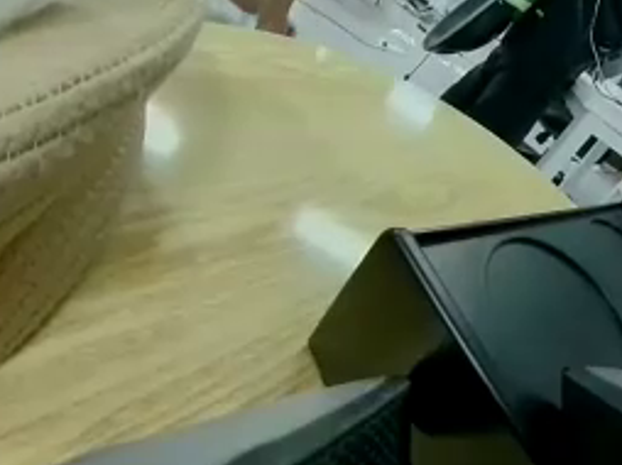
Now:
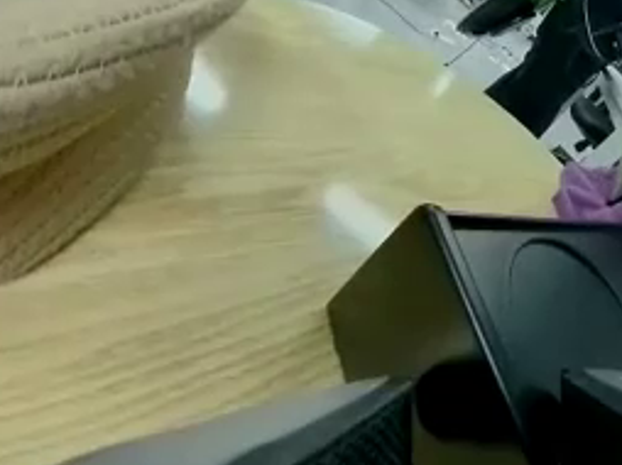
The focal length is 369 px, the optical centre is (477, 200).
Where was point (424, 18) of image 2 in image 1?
[370, 30]
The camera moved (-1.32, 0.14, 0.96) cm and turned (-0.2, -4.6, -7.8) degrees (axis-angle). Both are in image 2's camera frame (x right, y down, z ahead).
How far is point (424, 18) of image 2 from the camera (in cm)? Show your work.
Match in image 1: (370, 30)
Lens distortion: too large to triangulate
Depth ≈ 295.5 cm
